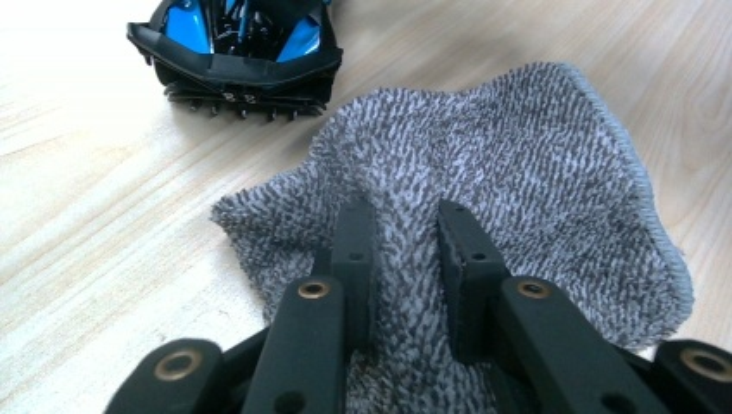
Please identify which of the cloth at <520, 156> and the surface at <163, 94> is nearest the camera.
cloth at <520, 156>
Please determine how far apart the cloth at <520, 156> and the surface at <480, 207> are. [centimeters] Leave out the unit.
2.1
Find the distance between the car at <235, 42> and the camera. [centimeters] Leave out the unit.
13.3
